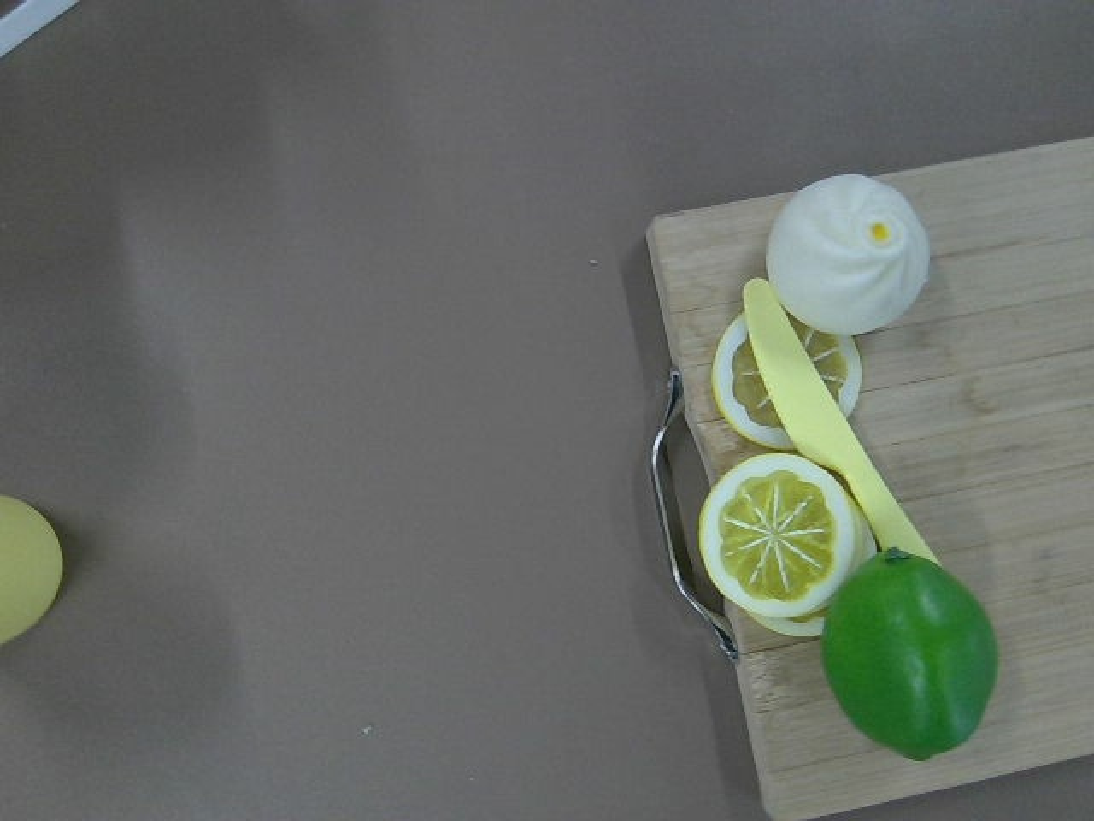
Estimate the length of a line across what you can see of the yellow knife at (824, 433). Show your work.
Actual size ≈ 2.3 cm
Opposite edges: (797, 450), (847, 420)
Size in the image = √((847 − 797)² + (450 − 420)²) = 58 px
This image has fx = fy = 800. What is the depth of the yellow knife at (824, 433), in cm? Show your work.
Distance = focal length × actual size / size in the image = 800 × 2.3 / 58 = 31.7 cm
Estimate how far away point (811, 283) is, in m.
0.288
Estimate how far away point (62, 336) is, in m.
0.325
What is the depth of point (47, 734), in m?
0.309
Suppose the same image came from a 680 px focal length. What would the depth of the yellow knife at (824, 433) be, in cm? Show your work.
Distance = focal length × actual size / size in the image = 680 × 2.3 / 58 = 27.0 cm
